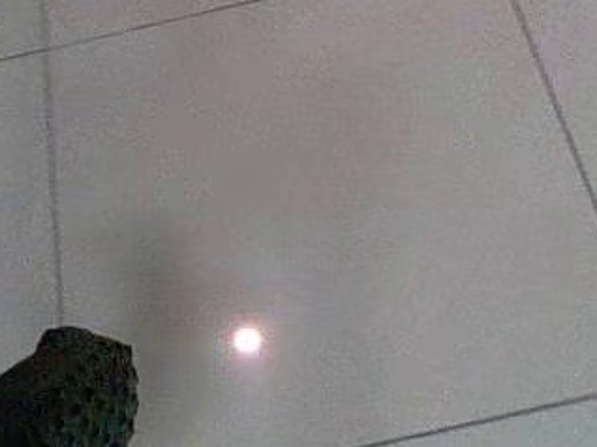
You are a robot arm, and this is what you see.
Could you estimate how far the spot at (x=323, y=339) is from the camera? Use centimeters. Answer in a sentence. Along the camera's viewing axis, the spot at (x=323, y=339) is 68.9 cm out.
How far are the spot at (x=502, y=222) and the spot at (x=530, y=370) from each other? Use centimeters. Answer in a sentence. The estimated distance from the spot at (x=530, y=370) to the spot at (x=502, y=222) is 14.8 cm.
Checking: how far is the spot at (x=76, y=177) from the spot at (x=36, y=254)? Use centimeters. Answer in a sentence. The 3D distance between the spot at (x=76, y=177) and the spot at (x=36, y=254) comes to 9.3 cm.
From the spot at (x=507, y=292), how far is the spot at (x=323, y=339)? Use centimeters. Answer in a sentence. In the real scene, the spot at (x=507, y=292) and the spot at (x=323, y=339) are separated by 17.5 cm, point to point.
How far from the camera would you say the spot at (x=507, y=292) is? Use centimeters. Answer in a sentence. From the look of it, the spot at (x=507, y=292) is 68.3 cm from the camera.
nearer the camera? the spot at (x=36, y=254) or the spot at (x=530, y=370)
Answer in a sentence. Between the spot at (x=36, y=254) and the spot at (x=530, y=370), the one that comes first in depth is the spot at (x=530, y=370).
